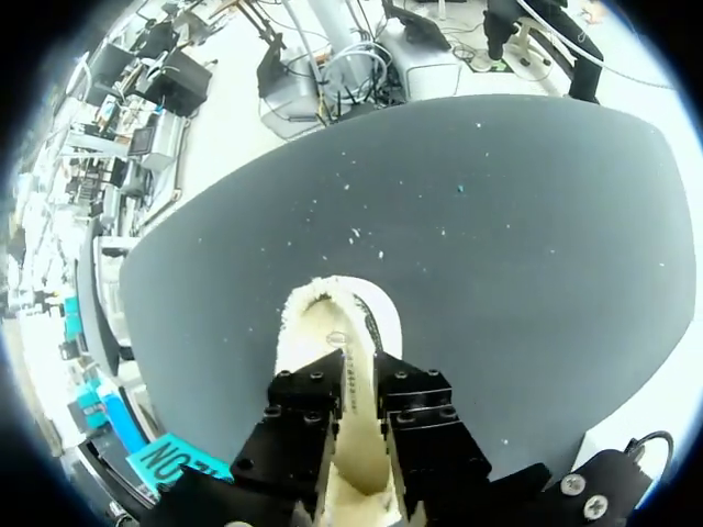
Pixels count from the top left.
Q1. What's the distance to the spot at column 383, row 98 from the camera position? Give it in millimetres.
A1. About 768 millimetres

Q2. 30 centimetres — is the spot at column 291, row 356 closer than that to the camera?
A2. Yes

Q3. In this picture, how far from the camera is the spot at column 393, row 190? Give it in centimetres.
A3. About 16.6 centimetres

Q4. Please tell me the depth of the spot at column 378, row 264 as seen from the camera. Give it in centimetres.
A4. About 17.1 centimetres

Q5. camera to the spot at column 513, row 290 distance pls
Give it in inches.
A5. About 5.8 inches

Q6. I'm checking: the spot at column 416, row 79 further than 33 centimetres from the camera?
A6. Yes

